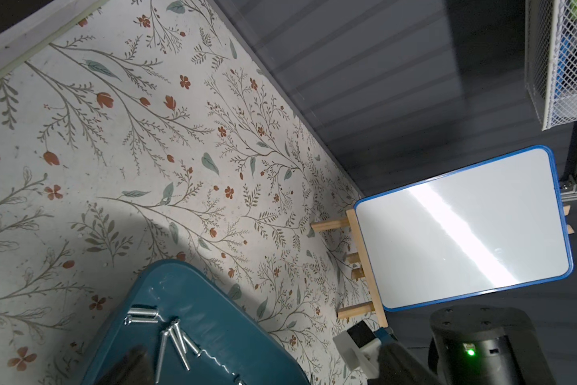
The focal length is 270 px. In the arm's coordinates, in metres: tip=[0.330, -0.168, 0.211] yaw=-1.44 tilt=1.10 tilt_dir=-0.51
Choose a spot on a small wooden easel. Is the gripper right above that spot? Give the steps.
Small wooden easel: pixel (368, 266)
Going straight down, the gripper lands at: (78, 327)
Gap right in the picture ~ 0.406 m
Gap up in the picture ~ 0.072 m
Picture right, in the arm's axes = (cos(yaw), sin(yaw)) = (cos(-1.44), sin(-1.44)) = (0.130, -0.991)
Picture up, in the arm's axes = (-sin(yaw), cos(yaw)) = (0.991, 0.130)
Move = gap right * picture right + gap up * picture up = 0.406 * (0.130, -0.991) + 0.072 * (0.991, 0.130) = (0.124, -0.393) m
New position = tip + move = (0.330, -0.168) + (0.124, -0.393) = (0.454, -0.561) m
Length of the move = sqrt(0.124**2 + (-0.393)**2) = 0.412 m
Lined up (within 0.02 m)? 0.412 >= 0.02, so no
